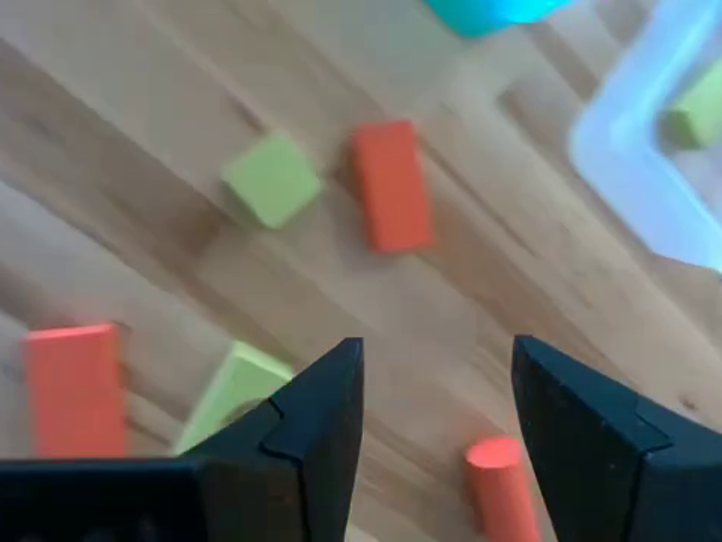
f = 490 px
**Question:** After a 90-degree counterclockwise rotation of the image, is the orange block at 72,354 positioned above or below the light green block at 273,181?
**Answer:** below

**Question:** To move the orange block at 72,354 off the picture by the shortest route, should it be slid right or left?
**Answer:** left

